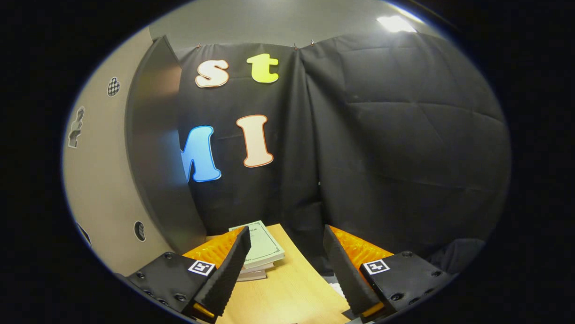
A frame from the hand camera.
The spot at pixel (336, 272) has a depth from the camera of 8.5 centimeters.
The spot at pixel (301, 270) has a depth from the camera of 45.4 centimeters.
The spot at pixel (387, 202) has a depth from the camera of 59.8 centimeters.
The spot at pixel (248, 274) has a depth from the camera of 40.9 centimeters.
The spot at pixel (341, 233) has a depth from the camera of 11.9 centimeters.
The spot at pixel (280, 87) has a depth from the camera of 85.4 centimeters.
